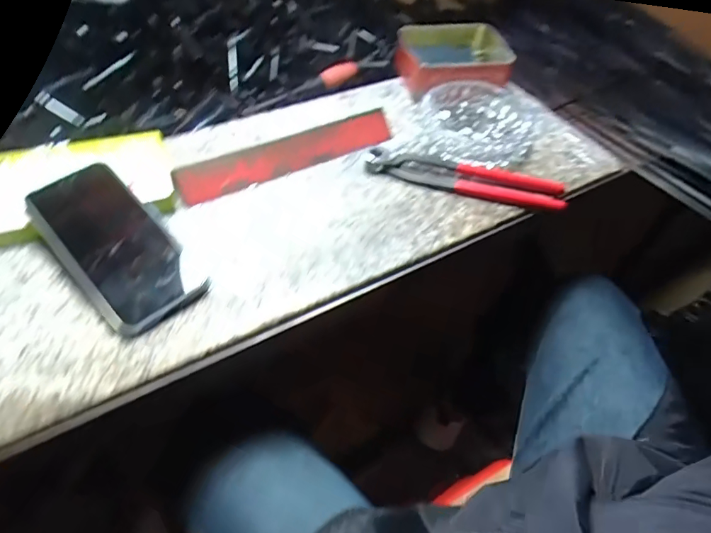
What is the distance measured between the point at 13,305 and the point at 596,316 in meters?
0.576

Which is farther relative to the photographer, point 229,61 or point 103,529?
point 103,529

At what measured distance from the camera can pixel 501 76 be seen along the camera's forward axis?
549mm

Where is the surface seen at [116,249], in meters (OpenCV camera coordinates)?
(-0.185, -0.013, 0.358)

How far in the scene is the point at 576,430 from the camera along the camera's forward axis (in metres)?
0.470

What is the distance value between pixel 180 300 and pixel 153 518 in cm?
61.5

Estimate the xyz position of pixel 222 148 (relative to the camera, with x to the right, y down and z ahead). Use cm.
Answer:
(-13.8, -12.2, 47.8)

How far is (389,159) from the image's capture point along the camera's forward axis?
0.469 metres

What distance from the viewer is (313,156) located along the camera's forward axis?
497 mm

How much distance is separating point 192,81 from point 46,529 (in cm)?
71.5

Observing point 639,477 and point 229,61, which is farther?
point 229,61

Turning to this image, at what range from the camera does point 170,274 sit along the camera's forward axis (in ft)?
1.176

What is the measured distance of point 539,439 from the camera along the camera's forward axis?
0.499m

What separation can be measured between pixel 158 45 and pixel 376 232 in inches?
12.91

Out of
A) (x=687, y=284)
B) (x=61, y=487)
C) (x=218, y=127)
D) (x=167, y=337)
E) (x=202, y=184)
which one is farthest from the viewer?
(x=687, y=284)

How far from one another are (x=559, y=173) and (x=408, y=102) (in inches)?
7.80

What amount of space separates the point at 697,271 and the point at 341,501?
1393 millimetres

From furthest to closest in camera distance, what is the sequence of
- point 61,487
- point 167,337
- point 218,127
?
point 61,487 > point 218,127 > point 167,337

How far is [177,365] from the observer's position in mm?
329

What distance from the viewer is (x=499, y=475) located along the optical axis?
583 millimetres

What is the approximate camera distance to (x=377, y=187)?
0.458 m

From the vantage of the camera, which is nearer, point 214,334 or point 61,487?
point 214,334

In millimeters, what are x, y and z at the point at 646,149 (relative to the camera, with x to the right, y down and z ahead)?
(343, -138, 544)
